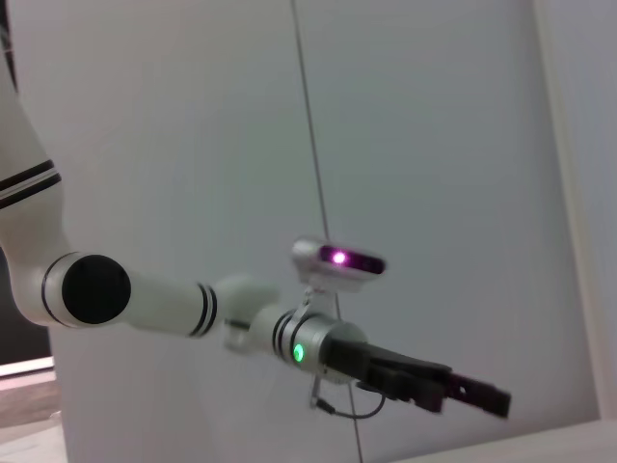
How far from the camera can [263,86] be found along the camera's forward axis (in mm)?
783

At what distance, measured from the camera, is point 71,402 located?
728 millimetres

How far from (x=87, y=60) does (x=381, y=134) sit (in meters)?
0.395

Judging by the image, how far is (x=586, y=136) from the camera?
2.518ft

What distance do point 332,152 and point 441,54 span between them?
8.15 inches

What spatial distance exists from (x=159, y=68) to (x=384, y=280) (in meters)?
0.411

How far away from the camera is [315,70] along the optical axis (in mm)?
793

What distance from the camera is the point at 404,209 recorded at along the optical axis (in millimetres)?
812

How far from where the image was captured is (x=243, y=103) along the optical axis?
0.779 meters

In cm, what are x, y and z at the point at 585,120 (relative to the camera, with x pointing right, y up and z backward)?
(35.1, 14.6, -76.4)

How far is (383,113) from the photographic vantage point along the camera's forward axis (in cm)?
80.7

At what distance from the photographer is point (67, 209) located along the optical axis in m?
0.743

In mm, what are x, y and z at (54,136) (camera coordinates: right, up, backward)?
(-329, 122, -743)

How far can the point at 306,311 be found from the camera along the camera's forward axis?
0.561 m

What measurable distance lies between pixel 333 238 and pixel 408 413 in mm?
265

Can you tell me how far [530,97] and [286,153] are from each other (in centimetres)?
35.7

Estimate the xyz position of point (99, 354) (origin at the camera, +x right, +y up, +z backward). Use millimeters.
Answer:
(-269, -152, -736)

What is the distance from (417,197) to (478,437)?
1.150ft
